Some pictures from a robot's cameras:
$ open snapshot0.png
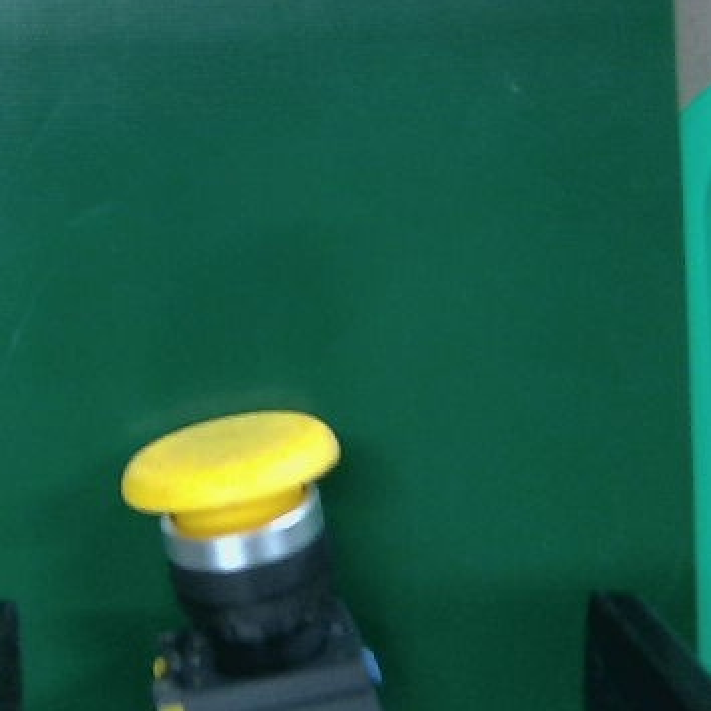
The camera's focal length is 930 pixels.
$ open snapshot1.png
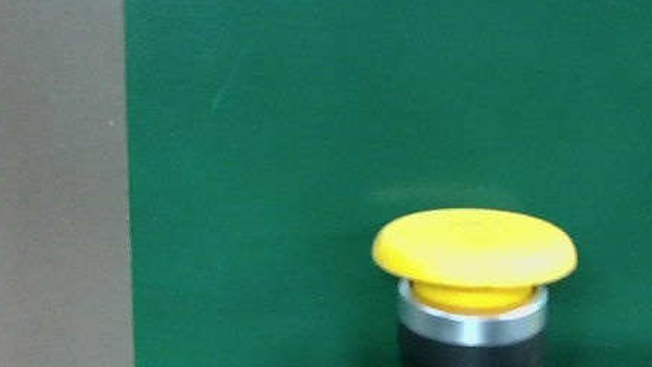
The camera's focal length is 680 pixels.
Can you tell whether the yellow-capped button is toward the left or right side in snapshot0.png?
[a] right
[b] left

[b]

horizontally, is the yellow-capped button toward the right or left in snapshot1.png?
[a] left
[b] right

[b]

